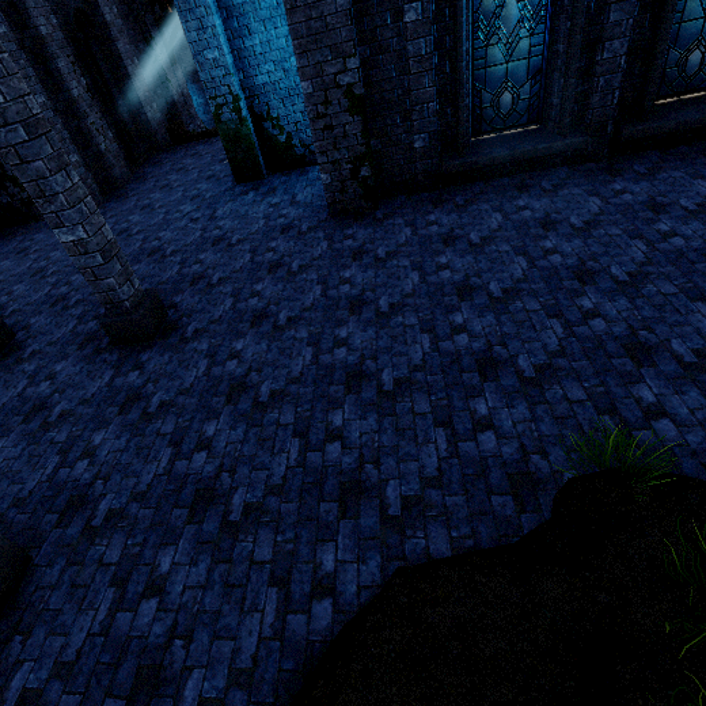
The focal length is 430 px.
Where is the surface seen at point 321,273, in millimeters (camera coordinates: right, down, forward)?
(-553, -1316, 7158)

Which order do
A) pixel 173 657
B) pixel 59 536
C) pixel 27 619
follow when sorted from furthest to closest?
1. pixel 59 536
2. pixel 27 619
3. pixel 173 657

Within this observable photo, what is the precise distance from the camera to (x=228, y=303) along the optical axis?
22.9 feet

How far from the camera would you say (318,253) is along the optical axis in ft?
25.3

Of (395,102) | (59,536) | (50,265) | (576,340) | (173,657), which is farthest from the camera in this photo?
(50,265)

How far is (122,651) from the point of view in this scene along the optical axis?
3.33 meters

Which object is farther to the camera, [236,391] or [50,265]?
[50,265]

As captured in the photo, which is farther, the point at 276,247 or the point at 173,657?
the point at 276,247

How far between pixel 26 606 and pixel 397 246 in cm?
659

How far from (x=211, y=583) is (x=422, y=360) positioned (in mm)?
3181

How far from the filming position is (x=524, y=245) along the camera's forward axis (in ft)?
22.0

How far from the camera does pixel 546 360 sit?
16.1 ft

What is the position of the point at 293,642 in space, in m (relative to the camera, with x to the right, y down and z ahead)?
(-0.45, 2.15, 3.22)

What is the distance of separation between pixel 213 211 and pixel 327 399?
7424 millimetres

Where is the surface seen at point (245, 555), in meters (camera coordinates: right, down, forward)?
(-0.96, 1.78, 3.76)

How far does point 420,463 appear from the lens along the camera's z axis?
419 centimetres

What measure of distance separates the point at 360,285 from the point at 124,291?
3490 mm

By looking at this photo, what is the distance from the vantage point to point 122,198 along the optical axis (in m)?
12.6

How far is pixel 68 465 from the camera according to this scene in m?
4.89

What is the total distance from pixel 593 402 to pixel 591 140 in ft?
19.9

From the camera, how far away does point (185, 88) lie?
1879cm

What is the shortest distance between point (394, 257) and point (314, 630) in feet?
17.7

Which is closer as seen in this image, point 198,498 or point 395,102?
point 198,498
